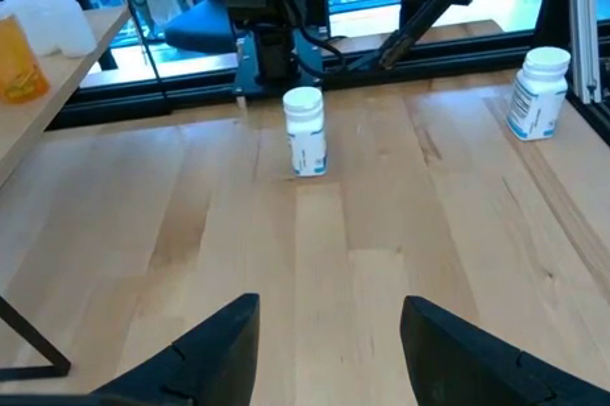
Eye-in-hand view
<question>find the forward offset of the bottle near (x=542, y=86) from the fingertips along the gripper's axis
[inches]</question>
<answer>Still 14.0 in.</answer>
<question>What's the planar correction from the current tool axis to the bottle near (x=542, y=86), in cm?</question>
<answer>You'd move 23.6 cm right and 5.6 cm up.</answer>
